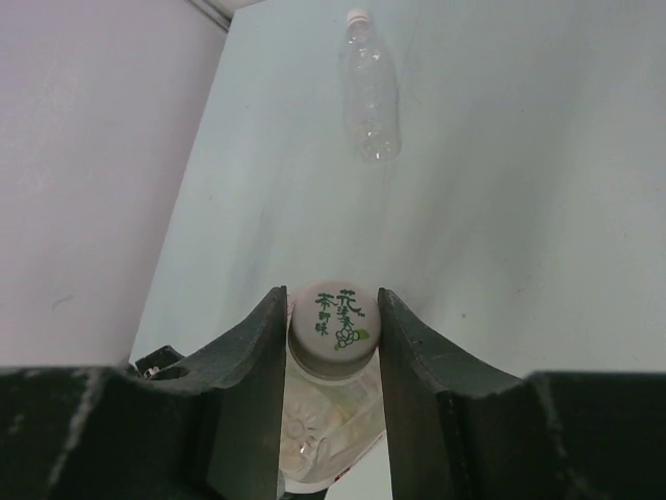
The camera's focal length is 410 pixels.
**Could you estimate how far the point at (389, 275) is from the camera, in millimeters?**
about 465mm

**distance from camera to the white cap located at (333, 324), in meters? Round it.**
about 0.13m

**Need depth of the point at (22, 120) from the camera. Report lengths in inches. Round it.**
about 24in

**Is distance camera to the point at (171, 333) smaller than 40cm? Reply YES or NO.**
NO

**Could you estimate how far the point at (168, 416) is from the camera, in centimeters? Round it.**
about 5cm

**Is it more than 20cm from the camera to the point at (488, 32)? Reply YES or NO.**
YES

